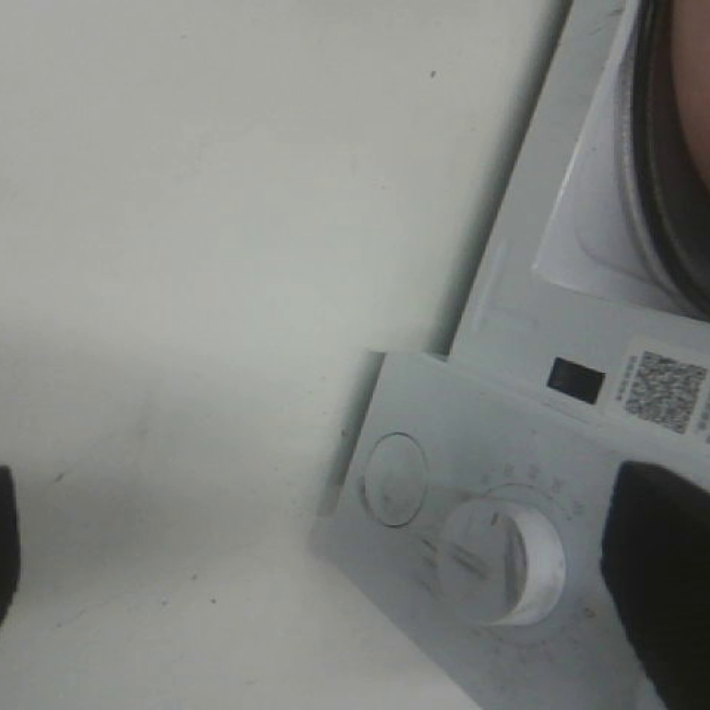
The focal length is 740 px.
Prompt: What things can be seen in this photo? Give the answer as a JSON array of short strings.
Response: ["grey appliance with a control panel", "round dial", "round button", "sticker with a square code", "small black rectangle", "black gripper fingers", "pale surface"]

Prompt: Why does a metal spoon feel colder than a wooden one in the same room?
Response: Metal conducts heat away from your hand faster than wood does.

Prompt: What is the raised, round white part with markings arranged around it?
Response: A control dial

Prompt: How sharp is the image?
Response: The image is rather soft and hazy, with little fine detail.

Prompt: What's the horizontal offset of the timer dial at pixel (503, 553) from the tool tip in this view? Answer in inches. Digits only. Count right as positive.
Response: 2.3

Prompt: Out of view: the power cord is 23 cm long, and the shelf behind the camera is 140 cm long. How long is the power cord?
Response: The power cord is 23 cm long.

